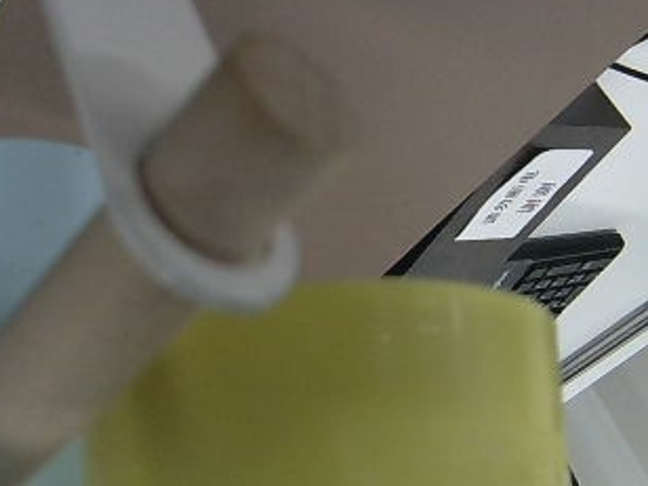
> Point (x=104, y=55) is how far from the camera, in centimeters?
8.7 centimeters
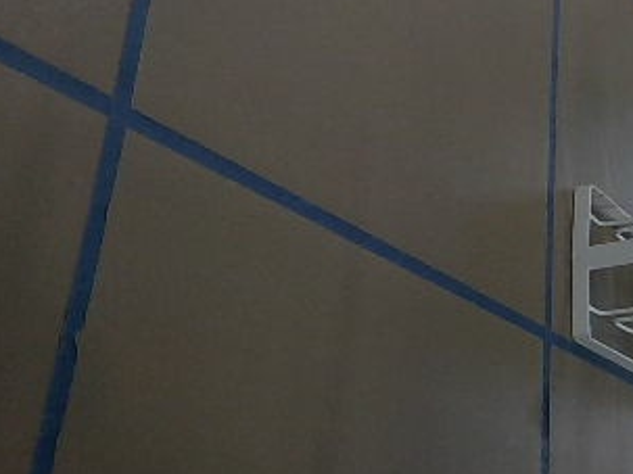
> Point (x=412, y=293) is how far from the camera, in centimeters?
58.9 centimeters
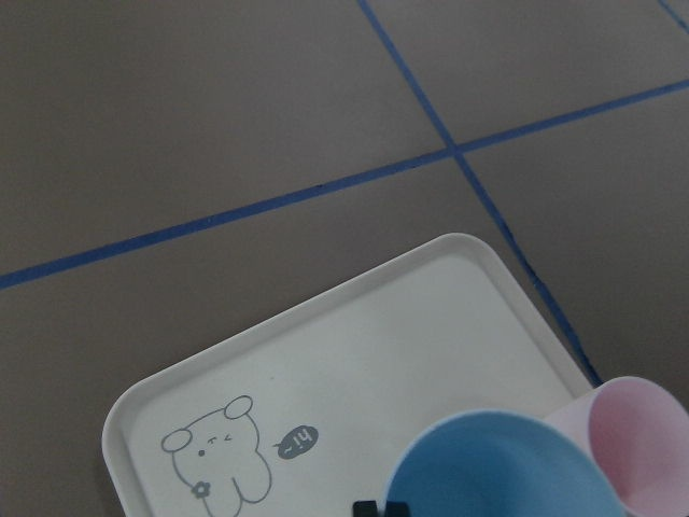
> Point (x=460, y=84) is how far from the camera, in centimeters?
51.7 centimeters
